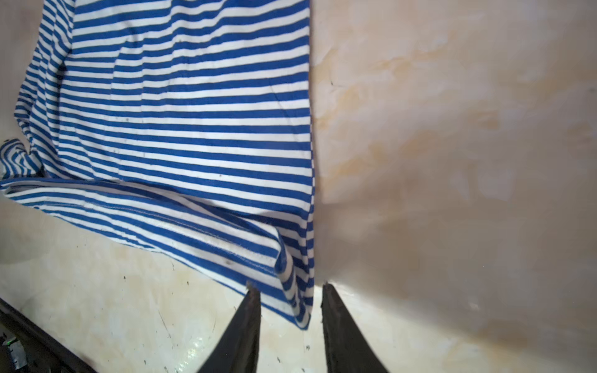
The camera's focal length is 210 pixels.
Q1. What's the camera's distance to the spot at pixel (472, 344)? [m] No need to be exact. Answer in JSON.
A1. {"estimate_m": 0.10}

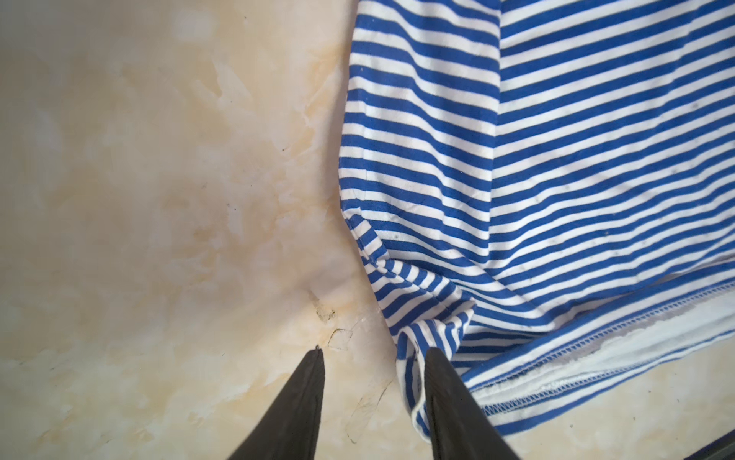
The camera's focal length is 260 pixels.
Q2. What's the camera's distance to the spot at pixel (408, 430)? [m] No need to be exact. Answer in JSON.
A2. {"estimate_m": 0.16}

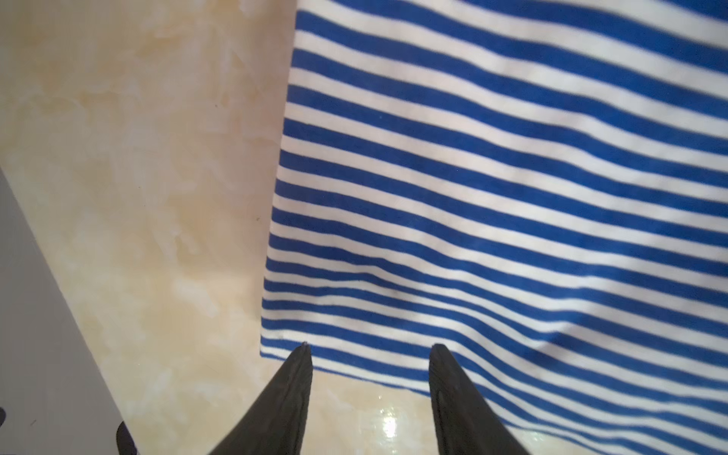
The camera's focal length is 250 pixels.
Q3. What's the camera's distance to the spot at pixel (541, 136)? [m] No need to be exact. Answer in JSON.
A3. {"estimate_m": 0.08}

